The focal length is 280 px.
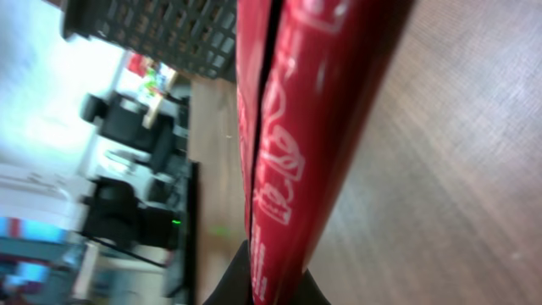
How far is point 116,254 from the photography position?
0.403 m

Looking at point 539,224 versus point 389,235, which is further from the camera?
point 389,235

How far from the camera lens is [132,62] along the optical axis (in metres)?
2.186

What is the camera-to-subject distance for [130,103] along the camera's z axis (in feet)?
7.613

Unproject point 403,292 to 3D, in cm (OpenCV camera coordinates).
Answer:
(8.4, 8.7, 16.9)

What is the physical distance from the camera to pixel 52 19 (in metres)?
2.113

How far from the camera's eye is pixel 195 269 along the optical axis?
41.8cm

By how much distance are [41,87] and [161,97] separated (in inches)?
49.21

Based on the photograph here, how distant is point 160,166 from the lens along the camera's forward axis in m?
2.479

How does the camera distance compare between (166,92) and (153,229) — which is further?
(166,92)

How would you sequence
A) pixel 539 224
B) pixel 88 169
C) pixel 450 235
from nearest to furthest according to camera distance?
pixel 539 224, pixel 450 235, pixel 88 169

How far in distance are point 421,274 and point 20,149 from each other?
11.564 feet

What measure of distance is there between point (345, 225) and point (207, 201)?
0.963ft

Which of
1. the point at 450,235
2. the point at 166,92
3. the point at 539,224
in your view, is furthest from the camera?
the point at 166,92

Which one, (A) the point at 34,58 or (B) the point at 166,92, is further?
(A) the point at 34,58

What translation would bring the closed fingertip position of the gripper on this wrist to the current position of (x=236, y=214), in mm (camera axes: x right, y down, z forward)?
(-42, 50, 275)

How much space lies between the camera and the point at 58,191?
36.7cm

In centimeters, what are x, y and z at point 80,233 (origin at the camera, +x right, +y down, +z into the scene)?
(-25.1, 10.9, 36.3)

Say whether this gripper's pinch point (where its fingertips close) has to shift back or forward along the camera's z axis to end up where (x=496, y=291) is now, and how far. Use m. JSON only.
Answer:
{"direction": "forward", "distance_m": 0.040}

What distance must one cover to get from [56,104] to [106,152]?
61.4cm

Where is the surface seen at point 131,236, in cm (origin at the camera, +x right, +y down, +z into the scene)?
(-19.8, 12.3, 39.5)

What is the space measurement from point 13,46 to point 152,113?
1233 mm

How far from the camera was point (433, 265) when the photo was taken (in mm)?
161

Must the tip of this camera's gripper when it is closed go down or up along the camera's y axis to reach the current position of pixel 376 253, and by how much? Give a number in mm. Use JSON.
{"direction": "down", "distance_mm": 37}

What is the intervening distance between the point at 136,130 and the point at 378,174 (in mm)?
2574

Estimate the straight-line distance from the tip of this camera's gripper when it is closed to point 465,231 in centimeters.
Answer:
12.6

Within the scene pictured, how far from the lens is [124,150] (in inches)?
110.69
